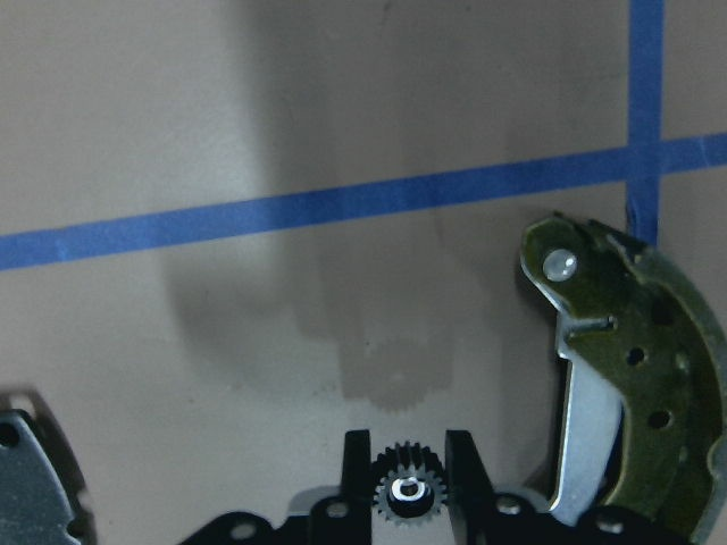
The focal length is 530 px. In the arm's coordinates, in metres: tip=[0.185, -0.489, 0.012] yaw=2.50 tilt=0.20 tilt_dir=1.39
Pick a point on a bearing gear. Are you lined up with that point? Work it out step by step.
Bearing gear: at (410, 491)
Spot straight below the gripper: (407, 463)
Gap right in the image ~ 0.000 m
Gap up in the image ~ -0.003 m
Image right, in the arm's axes = (cos(yaw), sin(yaw)) = (cos(2.50), sin(2.50)) = (-0.801, 0.598)
Image up, in the arm's axes = (-sin(yaw), cos(yaw)) = (-0.598, -0.801)
Move = gap right * image right + gap up * image up = 0.000 * (-0.801, 0.598) + (-0.003) * (-0.598, -0.801) = (0.002, 0.002) m
New position = tip + move = (0.185, -0.489) + (0.002, 0.002) = (0.187, -0.487) m
Distance to move = sqrt(0.002**2 + 0.002**2) = 0.003 m
Lined up (within 0.02 m)? 0.003 < 0.02, so yes
